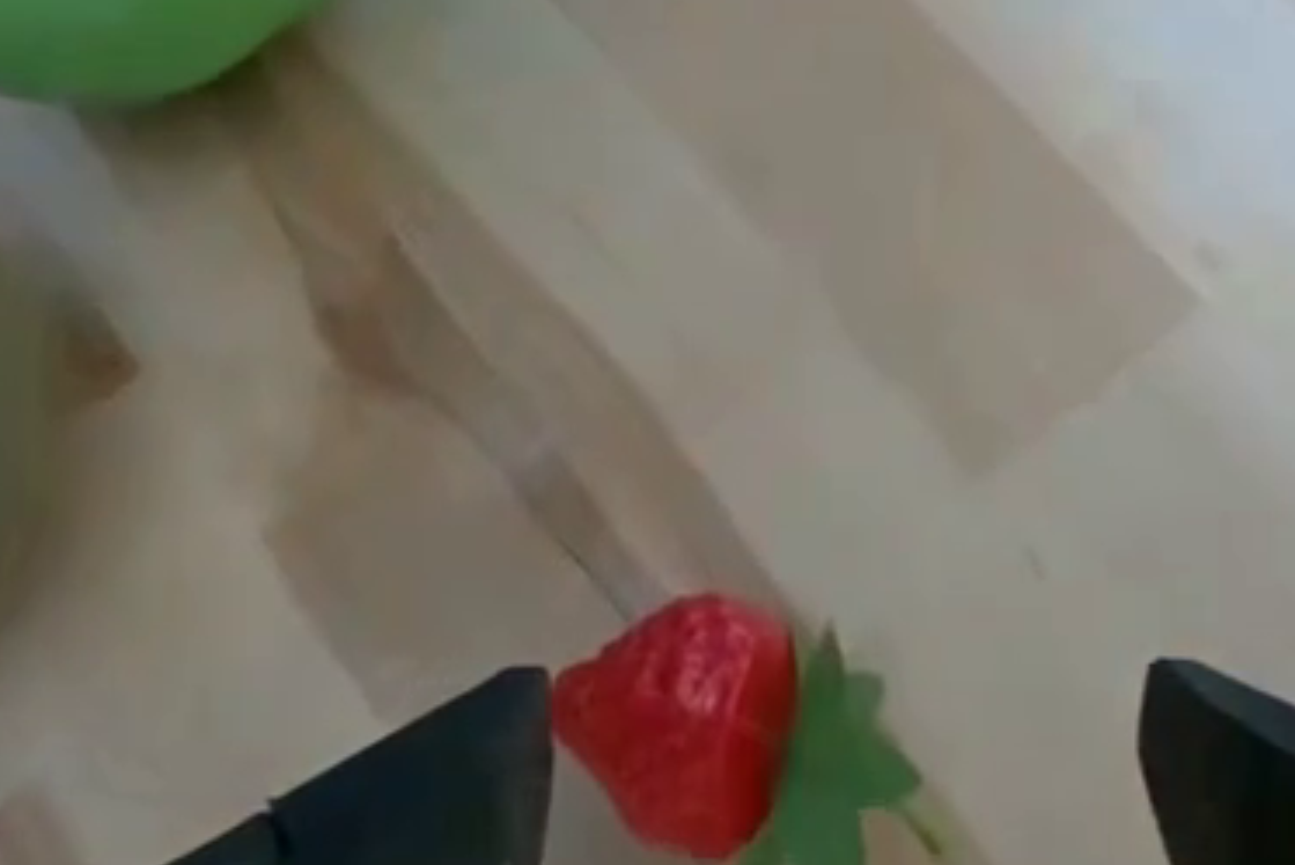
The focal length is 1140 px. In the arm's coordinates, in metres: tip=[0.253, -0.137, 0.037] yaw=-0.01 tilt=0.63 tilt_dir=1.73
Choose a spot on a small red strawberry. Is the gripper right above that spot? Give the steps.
Small red strawberry: pixel (685, 720)
Spot straight below the gripper: (883, 745)
Error right in the picture ~ -0.023 m
Error up in the picture ~ 0.002 m
Picture right, in the arm's axes = (cos(yaw), sin(yaw)) = (cos(-0.01), sin(-0.01)) = (1.000, -0.010)
Picture up, in the arm's axes = (-sin(yaw), cos(yaw)) = (0.010, 1.000)
Move = error right * picture right + error up * picture up = -0.023 * (1.000, -0.010) + 0.002 * (0.010, 1.000) = (-0.023, 0.002) m
Target = tip + move = (0.253, -0.137) + (-0.023, 0.002) = (0.230, -0.135) m
Distance to move = sqrt((-0.023)**2 + 0.002**2) = 0.023 m
Lined up (within 0.02 m)? 0.023 >= 0.02, so no
